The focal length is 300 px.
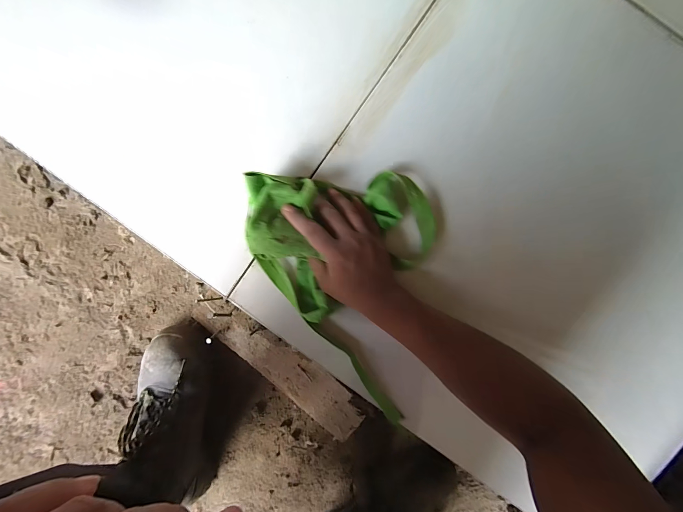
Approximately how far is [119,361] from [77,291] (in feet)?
0.435

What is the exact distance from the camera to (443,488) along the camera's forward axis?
41.3 cm

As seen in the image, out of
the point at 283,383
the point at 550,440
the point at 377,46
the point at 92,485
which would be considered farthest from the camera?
the point at 283,383

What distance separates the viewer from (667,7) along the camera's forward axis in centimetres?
37.8

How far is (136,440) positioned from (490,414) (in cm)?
43.7

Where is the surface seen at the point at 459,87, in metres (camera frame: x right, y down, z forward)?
(0.152, -0.218, 0.391)

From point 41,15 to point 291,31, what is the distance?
346 mm

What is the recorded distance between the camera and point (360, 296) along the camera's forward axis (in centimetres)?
34.3

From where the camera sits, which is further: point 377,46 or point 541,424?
point 377,46

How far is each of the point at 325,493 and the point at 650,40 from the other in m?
0.773

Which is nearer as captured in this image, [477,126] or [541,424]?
[541,424]

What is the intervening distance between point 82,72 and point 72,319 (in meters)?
0.376

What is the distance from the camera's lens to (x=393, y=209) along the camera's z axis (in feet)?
1.206

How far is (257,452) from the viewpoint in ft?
1.604

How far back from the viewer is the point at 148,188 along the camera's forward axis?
44.9 cm

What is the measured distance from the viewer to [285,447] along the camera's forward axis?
486 mm

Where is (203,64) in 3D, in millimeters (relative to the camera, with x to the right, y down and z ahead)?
(-187, -259, 412)

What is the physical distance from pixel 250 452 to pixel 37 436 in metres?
0.364

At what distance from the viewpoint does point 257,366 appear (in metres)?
0.463

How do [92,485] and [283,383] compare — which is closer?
[92,485]

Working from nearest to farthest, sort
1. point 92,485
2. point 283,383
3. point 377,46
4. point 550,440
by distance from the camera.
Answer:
point 92,485 < point 550,440 < point 377,46 < point 283,383

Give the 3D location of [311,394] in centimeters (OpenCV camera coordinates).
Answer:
(-4.5, 20.7, 45.6)

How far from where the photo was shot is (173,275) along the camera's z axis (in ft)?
1.585
